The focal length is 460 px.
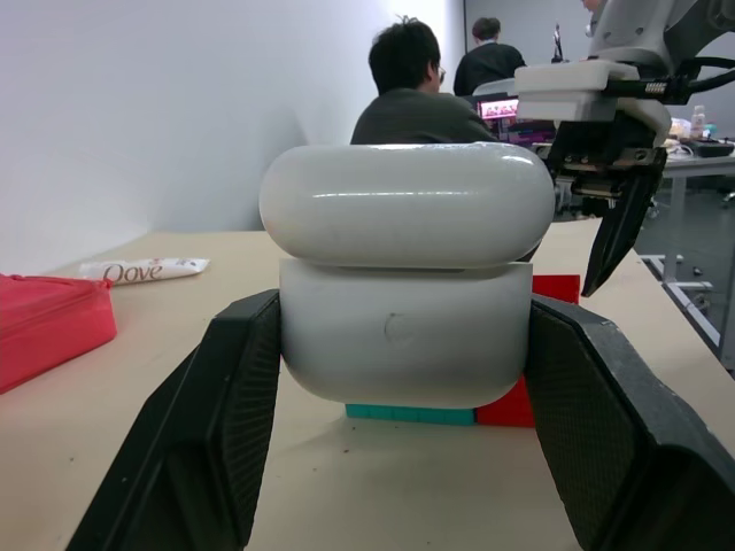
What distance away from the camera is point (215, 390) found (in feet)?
0.210

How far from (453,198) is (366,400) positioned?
4.4 centimetres

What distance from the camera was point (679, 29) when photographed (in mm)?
235

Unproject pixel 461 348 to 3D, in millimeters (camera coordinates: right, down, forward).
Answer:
(18, 14, 85)

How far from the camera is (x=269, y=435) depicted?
81mm

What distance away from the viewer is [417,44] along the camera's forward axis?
113.0 cm

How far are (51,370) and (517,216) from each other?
1.450ft

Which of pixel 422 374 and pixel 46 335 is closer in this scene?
pixel 422 374

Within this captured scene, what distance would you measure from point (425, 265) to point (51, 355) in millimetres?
414

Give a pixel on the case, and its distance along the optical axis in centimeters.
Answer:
[407, 287], 8.5 centimeters

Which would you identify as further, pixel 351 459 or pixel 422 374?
pixel 351 459

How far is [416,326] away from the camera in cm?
8.5

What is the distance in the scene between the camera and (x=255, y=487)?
0.073 metres

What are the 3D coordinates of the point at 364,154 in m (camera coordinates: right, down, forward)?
(0.000, -0.023, 0.085)

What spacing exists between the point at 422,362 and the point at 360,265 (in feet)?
0.072

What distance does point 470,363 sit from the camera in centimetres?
8.6

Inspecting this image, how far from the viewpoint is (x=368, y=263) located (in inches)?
3.34
